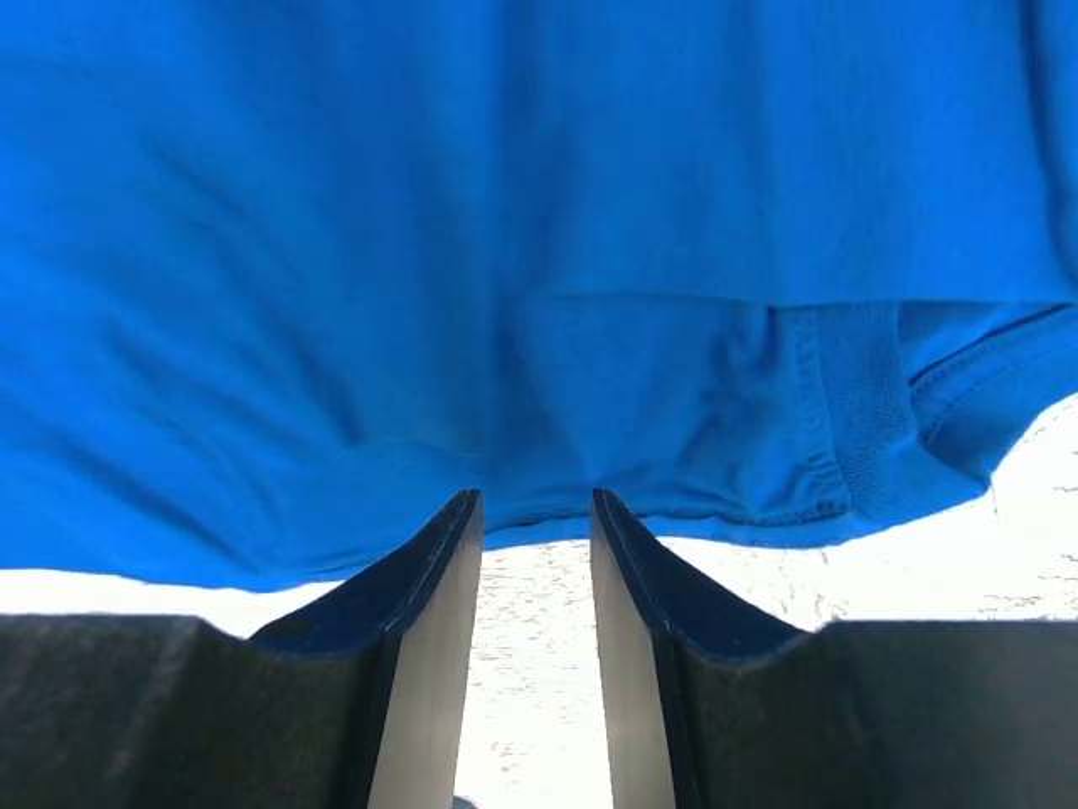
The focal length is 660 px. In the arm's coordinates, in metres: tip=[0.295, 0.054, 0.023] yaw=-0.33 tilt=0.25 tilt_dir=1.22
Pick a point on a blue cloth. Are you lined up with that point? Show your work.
Blue cloth: at (728, 262)
Going straight down, the gripper lands at: (533, 469)
Offset right in the picture ≈ 0.037 m
Offset up in the picture ≈ 0.053 m
Picture right, in the arm's axes = (cos(yaw), sin(yaw)) = (cos(-0.33), sin(-0.33)) = (0.946, -0.324)
Picture up, in the arm's axes = (-sin(yaw), cos(yaw)) = (0.324, 0.946)
Move = offset right × picture right + offset up × picture up = 0.037 × (0.946, -0.324) + 0.053 × (0.324, 0.946) = (0.052, 0.038) m
New position = tip + move = (0.295, 0.054) + (0.052, 0.038) = (0.347, 0.092) m
Distance to move = √(0.052² + 0.038²) = 0.064 m
Lined up (within 0.02 m)? 0.064 ≥ 0.02, so no
